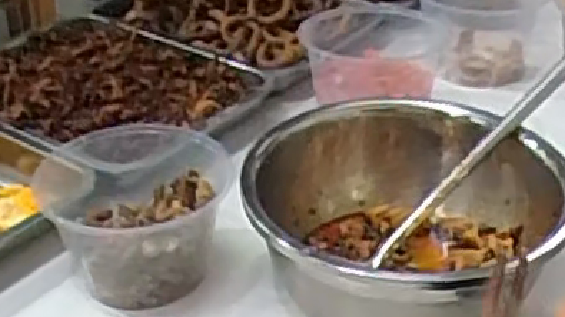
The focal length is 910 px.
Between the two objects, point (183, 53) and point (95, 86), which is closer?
point (95, 86)

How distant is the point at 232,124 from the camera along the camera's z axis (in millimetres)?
1022

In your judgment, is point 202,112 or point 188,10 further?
point 188,10

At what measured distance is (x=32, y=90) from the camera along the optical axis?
3.309 ft

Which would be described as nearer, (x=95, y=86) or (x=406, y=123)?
(x=406, y=123)

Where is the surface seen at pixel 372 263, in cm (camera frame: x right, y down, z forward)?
(8.0, 9.3, 80.7)

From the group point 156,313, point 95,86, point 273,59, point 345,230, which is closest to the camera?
point 156,313

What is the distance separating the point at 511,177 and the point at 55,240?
417mm

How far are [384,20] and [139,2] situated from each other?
33.2cm

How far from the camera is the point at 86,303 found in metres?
0.79

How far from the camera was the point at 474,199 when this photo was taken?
2.784ft

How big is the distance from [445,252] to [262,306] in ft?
0.60

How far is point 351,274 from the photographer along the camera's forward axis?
661 mm

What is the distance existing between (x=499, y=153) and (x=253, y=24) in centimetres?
49.5

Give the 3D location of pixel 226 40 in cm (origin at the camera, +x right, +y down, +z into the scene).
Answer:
(-7.4, -15.6, 120.3)

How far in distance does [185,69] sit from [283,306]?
1.297 ft

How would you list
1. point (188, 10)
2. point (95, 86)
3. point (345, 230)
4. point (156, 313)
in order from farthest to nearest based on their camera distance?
1. point (188, 10)
2. point (95, 86)
3. point (345, 230)
4. point (156, 313)

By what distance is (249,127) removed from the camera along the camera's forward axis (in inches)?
40.75

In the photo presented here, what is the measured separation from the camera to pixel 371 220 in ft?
2.85

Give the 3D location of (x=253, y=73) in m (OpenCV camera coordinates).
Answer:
(-0.033, -0.100, 1.065)

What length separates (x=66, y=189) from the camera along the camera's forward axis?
2.840 ft

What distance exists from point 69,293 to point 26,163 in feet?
0.69

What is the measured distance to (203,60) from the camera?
1.12 meters
